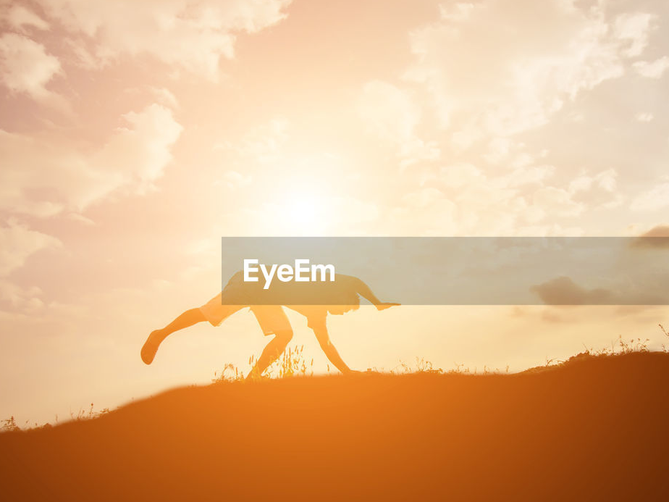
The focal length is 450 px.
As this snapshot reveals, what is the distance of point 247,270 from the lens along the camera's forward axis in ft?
32.4

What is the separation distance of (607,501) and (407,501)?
255 centimetres

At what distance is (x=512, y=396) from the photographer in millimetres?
7703

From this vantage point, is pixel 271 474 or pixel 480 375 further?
pixel 480 375

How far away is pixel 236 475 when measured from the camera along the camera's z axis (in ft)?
21.2

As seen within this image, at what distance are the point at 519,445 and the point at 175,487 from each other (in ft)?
16.6

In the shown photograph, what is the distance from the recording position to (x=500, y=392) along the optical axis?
787 cm

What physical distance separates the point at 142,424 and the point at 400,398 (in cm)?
459

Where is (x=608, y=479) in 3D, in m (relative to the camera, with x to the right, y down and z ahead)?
(3.73, 3.12, 5.82)

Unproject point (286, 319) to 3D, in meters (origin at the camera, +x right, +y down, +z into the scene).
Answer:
(-1.00, 1.47, 9.57)

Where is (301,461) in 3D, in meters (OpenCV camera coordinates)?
(-0.47, 3.11, 6.54)

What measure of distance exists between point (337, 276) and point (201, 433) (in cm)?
405

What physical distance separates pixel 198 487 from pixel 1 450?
4441 mm

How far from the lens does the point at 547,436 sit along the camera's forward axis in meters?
6.70

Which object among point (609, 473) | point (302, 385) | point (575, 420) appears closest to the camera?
point (609, 473)

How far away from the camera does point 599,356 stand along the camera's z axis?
8875 mm

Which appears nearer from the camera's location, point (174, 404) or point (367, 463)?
point (367, 463)

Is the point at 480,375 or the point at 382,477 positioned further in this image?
the point at 480,375

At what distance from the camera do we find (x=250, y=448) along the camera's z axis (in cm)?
693

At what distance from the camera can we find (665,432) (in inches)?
256

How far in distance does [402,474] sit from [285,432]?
2.01 metres

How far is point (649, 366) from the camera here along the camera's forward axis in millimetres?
8189

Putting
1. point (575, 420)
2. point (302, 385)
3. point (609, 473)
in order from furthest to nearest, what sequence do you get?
point (302, 385) > point (575, 420) > point (609, 473)
